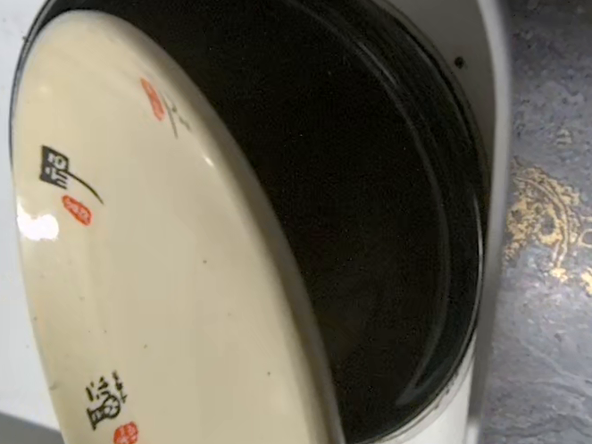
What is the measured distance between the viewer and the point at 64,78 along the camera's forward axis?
0.15 meters

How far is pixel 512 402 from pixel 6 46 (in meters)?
0.21

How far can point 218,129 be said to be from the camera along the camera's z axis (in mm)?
98

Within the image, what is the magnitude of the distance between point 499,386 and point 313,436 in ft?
0.41

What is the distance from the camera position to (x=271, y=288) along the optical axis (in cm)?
8.8

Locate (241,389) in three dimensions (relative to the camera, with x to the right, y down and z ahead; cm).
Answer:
(-1.2, 3.7, 14.2)

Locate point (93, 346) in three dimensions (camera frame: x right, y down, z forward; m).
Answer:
(-0.062, 0.036, 0.192)

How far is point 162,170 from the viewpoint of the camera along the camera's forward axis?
0.14 metres

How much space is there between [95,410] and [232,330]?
0.270 feet

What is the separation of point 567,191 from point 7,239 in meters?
0.22

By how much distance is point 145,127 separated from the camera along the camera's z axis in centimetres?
13.9

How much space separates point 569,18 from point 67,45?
121mm

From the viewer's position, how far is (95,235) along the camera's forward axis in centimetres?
17.7

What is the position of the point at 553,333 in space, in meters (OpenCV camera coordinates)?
(0.079, 0.032, 0.178)

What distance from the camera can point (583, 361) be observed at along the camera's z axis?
0.580 ft

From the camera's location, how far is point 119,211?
166 millimetres

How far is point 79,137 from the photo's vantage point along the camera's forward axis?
0.16 m
